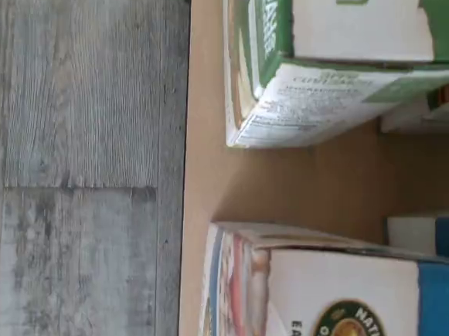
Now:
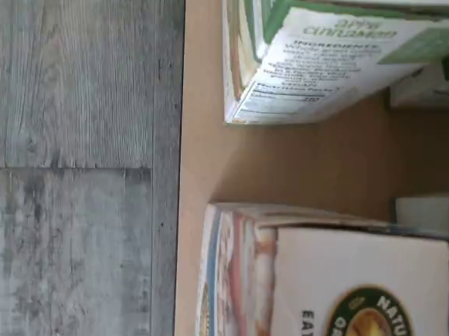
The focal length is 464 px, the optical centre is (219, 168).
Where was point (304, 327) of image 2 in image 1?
[293, 335]
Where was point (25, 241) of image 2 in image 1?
[36, 257]
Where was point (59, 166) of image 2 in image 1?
[69, 186]
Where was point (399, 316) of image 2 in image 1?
[375, 325]
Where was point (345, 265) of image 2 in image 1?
[328, 282]
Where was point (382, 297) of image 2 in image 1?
[360, 309]
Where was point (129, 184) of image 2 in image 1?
[135, 202]
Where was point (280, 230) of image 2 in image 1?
[272, 252]
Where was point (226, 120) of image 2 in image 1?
[228, 145]
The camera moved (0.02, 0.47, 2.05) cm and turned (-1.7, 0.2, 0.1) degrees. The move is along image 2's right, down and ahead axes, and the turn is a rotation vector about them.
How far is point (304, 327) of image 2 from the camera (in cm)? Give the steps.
In image 1: (293, 335)
Lens distortion: small
With the camera's turn undone = (293, 335) rotated by (1.7, -0.2, -0.1) degrees = (291, 319)
Parallax in x = 291 - 304 = -13 px
Pixels from centre = 291 - 219 = 72 px
Depth = (focal length × move right - pixels from centre × move ahead) / parallax = (464 × 0.02 - 72 × 2.05) / (-13) = (9.28 - 147.6) / (-13) = -138.32 / (-13) = 10.6 cm
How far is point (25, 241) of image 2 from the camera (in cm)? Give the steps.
In image 1: (36, 257)
Lens distortion: small
With the camera's turn undone = (36, 257) rotated by (1.7, -0.2, -0.1) degrees = (35, 243)
Parallax in x = 35 - 25 = 10 px
Pixels from centre = 35 - 219 = -184 px
Depth = (focal length × move right - pixels from centre × move ahead) / parallax = (464 × 0.02 - (-184) × 2.05) / 10 = (9.28 - (-377.2)) / 10 = 386.48 / 10 = 38.6 cm
